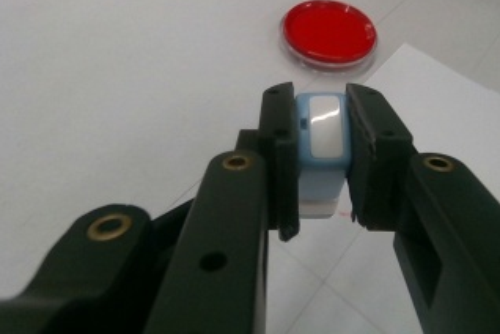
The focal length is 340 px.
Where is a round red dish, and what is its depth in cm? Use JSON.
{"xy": [329, 32], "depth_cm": 27.4}
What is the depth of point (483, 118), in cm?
25.5
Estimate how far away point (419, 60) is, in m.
0.28
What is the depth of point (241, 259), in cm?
5.4
